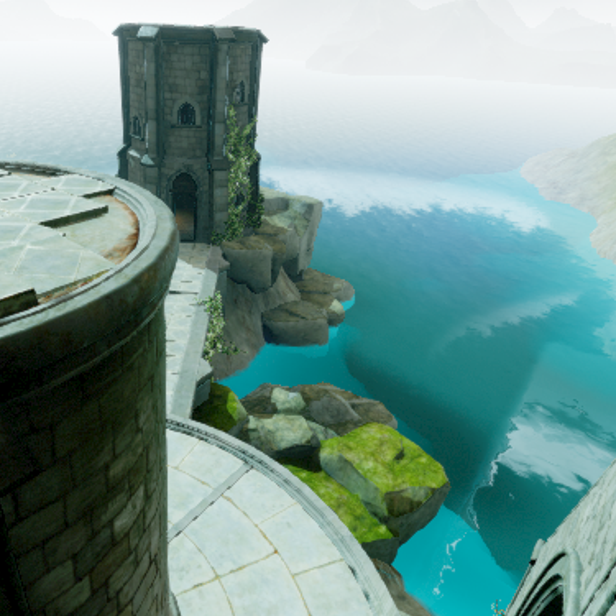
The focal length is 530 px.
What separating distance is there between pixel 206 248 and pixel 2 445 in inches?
966

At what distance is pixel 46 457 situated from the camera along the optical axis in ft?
12.3

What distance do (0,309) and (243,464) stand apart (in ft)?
35.5

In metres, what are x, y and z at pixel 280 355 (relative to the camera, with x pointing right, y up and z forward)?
(-1.74, -2.72, 29.54)

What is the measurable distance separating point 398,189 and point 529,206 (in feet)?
61.3

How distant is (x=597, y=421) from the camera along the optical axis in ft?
118

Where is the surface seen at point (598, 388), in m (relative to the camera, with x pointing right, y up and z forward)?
(18.24, -5.34, 37.20)

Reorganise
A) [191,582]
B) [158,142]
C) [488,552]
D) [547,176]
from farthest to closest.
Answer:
[547,176], [158,142], [488,552], [191,582]

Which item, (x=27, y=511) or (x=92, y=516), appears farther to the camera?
(x=92, y=516)

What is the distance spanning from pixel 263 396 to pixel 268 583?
1151cm

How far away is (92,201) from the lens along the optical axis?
5677 millimetres

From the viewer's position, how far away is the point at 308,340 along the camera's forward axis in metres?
29.2

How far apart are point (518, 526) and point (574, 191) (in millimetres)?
48354

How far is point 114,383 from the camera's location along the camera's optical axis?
426 cm

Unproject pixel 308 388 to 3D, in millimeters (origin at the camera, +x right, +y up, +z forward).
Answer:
(-136, -3374, 21911)

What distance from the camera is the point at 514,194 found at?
231 ft

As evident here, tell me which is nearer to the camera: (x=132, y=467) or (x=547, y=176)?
(x=132, y=467)

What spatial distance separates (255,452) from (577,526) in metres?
8.19

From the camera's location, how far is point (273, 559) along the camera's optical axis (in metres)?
11.0

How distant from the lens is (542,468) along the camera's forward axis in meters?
33.0

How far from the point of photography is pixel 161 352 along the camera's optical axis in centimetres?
543

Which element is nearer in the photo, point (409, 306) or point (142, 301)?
point (142, 301)

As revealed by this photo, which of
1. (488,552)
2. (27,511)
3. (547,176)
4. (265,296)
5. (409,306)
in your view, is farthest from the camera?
(547,176)
